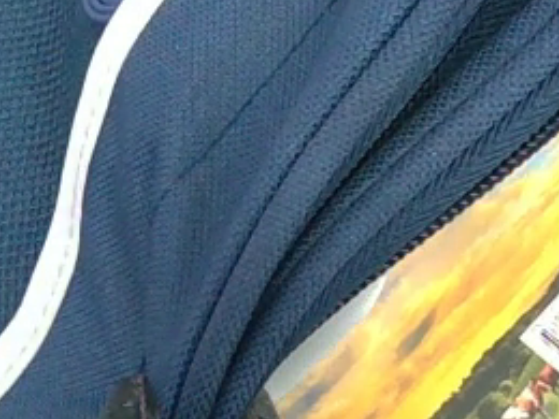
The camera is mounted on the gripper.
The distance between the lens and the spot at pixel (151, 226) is 5.8 inches.
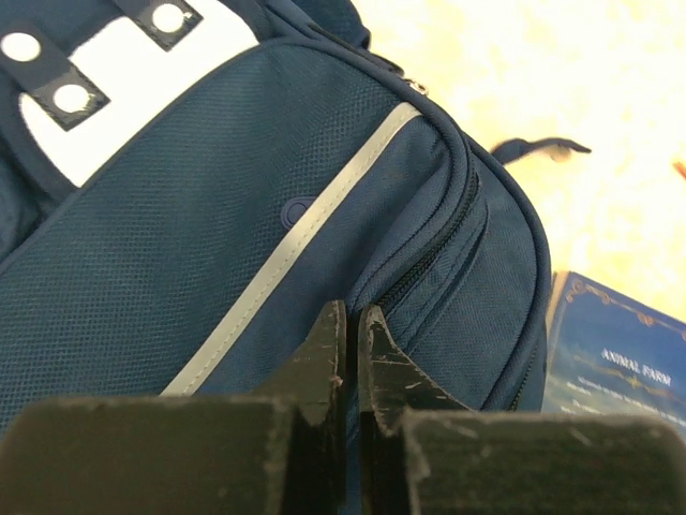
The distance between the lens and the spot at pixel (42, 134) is 7.9 inches.
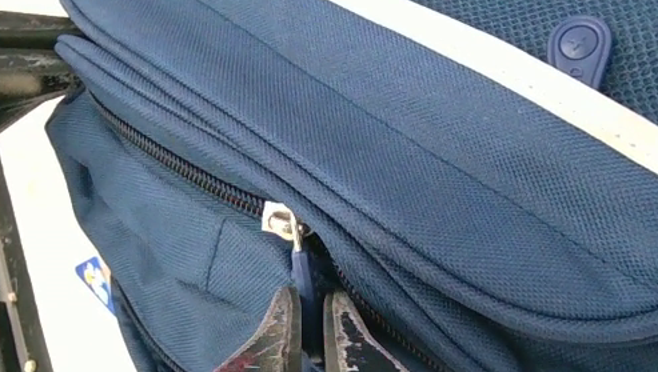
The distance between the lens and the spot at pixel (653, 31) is 5.2 inches.
